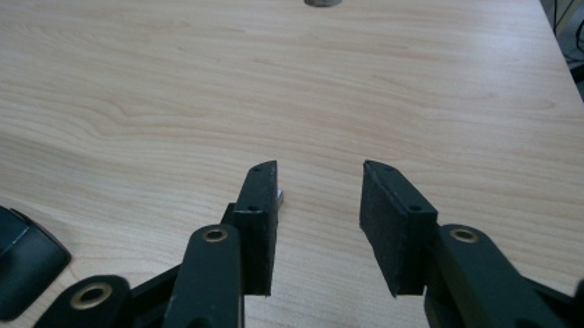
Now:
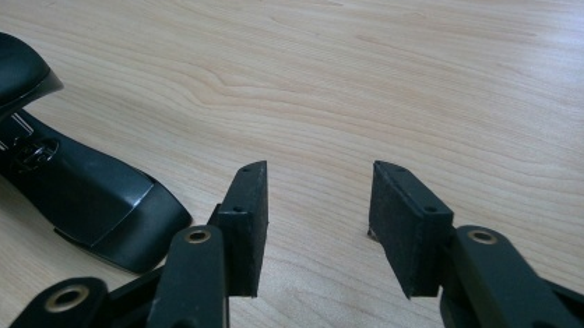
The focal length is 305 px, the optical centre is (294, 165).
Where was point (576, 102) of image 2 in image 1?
[433, 104]
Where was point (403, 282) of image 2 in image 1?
on the gripper
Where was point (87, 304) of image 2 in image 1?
on the gripper
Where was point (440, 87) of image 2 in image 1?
[323, 100]
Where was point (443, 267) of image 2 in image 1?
on the gripper
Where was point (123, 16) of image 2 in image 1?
[29, 54]
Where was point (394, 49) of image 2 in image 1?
[287, 69]
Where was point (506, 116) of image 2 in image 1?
[376, 121]
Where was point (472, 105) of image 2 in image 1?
[349, 114]
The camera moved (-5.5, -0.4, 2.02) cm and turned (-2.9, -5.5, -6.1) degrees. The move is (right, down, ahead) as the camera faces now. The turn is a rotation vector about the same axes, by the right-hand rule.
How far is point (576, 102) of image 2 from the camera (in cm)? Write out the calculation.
Same point in image 1: (433, 104)
Lens distortion: small
Corrected for the turn = (433, 104) rotated by (2.9, 5.5, 6.1) degrees = (479, 102)
Shift in x = 479 - 576 = -97 px
Pixels from centre = 479 - 294 = 185 px
Depth = (focal length · move right - pixels from centre · move ahead) / shift = (305 · (-5.5) - 185 · 2.02) / (-97) = (-1677.5 - 373.7) / (-97) = -2051.2 / (-97) = 21.1 cm
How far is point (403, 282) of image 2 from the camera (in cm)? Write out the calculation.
Same point in image 1: it moves with the camera, so can't triangulate
Depth ≈ 8.0 cm
